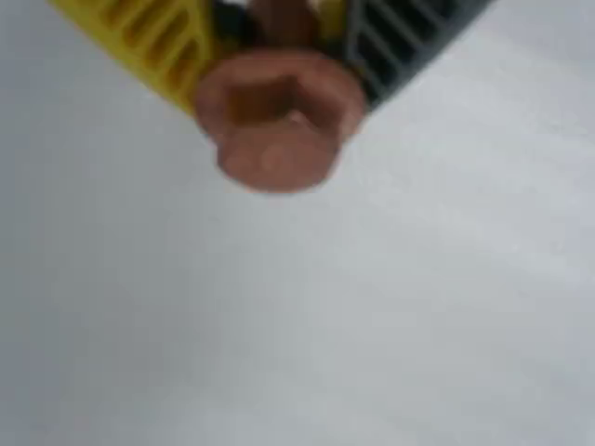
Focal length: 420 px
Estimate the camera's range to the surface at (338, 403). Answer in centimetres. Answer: 20.7 centimetres.
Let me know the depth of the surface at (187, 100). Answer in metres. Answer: 0.089 metres.
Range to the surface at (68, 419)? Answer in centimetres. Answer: 19.9 centimetres.
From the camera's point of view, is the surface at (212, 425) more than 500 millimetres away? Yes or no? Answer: No.
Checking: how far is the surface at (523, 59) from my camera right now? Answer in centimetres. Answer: 22.2 centimetres.
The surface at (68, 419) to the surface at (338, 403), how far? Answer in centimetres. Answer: 12.8 centimetres.
